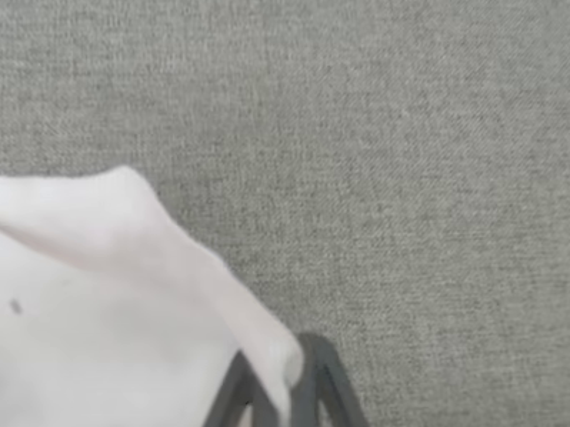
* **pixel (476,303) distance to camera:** 6.8 inches
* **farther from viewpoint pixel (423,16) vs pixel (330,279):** pixel (423,16)
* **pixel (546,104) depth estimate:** 8.0 inches
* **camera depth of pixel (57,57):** 7.1 inches
